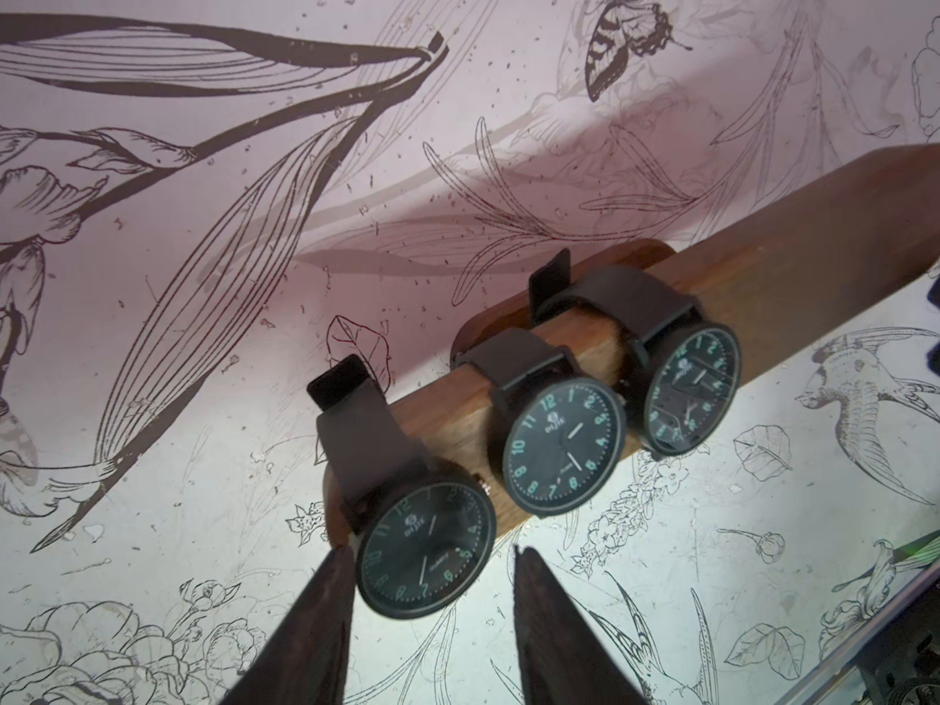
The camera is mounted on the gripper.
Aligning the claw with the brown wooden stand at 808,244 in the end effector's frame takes 0.123 meters to the right and 0.057 meters up.
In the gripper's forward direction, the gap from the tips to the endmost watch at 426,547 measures 0.006 meters.
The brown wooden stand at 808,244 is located 0.152 meters from the end effector's fingertips.
